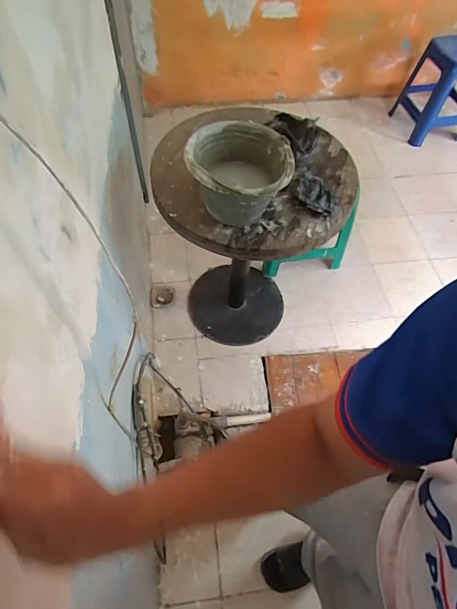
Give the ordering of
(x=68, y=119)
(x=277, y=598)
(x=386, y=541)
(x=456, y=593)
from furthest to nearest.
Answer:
(x=277, y=598)
(x=68, y=119)
(x=386, y=541)
(x=456, y=593)

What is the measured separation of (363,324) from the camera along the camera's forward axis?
67.74 inches

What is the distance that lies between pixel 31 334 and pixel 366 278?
1.68 metres

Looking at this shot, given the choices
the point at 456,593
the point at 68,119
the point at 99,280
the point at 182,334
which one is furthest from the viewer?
the point at 182,334

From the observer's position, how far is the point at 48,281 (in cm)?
52.3

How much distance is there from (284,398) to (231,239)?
0.81 meters

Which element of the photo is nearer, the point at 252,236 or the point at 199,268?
the point at 252,236

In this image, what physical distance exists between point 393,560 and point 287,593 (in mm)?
885

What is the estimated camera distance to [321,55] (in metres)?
2.40

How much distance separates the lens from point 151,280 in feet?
5.84

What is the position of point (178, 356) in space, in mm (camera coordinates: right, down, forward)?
(-210, 219, 1598)

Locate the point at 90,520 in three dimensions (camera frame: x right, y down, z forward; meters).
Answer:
(-0.111, 0.174, 0.303)

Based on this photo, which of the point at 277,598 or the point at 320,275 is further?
the point at 320,275

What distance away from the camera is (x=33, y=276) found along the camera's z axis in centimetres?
47.1

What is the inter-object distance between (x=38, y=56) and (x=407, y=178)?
213.3 cm

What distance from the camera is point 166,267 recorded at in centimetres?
185.8

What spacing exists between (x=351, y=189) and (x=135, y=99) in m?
1.99

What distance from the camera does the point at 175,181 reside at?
3.504 feet

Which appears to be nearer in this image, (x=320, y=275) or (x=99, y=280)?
(x=99, y=280)

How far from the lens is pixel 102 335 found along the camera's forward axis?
0.86 meters

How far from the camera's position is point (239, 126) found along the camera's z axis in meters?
0.96

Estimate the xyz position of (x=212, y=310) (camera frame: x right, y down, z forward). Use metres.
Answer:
(-0.070, 0.026, 1.686)

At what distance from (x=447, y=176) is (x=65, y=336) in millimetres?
2372
